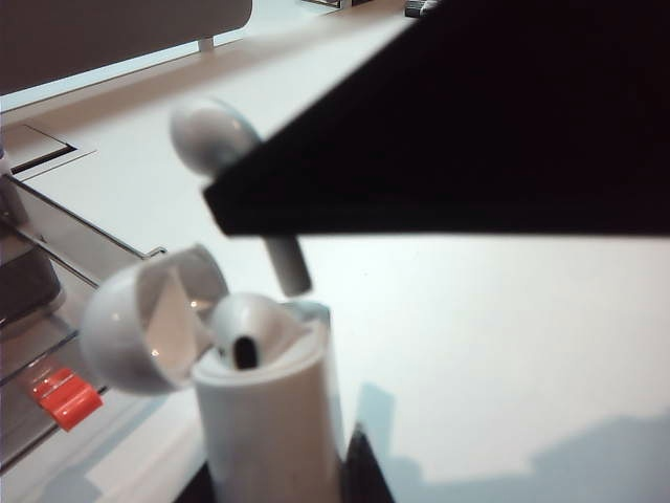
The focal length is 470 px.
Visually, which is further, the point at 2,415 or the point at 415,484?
the point at 415,484

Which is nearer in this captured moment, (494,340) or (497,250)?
(494,340)

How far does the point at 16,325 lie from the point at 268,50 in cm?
60.7

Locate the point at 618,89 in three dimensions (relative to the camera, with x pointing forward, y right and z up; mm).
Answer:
(62, 36, 21)

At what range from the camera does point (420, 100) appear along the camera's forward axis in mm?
70

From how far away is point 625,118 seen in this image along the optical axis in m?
0.063

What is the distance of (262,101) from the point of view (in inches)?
23.80

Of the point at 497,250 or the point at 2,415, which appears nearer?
the point at 2,415

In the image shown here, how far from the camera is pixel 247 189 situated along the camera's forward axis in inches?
3.26

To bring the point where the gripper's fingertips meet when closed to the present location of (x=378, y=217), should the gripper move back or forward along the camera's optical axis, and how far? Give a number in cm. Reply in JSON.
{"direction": "back", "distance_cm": 1.9}

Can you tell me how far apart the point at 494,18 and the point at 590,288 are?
341mm

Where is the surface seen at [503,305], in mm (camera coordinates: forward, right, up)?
(337, 113, -37)

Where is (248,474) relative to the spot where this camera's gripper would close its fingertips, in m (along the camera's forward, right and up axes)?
(-0.023, -0.005, 0.005)

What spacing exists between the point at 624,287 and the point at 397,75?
35.8cm

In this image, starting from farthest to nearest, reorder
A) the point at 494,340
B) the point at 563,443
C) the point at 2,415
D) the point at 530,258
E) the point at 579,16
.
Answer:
the point at 530,258, the point at 494,340, the point at 563,443, the point at 2,415, the point at 579,16

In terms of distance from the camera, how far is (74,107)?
55.8 cm

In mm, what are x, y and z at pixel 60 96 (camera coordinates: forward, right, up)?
(577, -343, 188)

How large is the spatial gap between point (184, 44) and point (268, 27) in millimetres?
195

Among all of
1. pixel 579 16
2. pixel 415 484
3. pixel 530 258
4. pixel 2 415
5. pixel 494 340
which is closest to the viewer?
pixel 579 16

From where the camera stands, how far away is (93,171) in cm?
45.0

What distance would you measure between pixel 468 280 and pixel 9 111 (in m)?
0.539

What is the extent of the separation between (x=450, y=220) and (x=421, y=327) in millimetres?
253

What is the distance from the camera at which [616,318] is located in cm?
33.3

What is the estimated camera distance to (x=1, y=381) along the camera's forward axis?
0.160 meters

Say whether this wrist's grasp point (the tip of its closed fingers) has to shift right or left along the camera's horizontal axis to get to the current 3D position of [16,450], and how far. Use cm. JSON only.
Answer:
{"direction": "left", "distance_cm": 11.3}

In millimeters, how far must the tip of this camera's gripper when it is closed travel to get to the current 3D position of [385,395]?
188

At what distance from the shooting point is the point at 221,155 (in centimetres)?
8.6
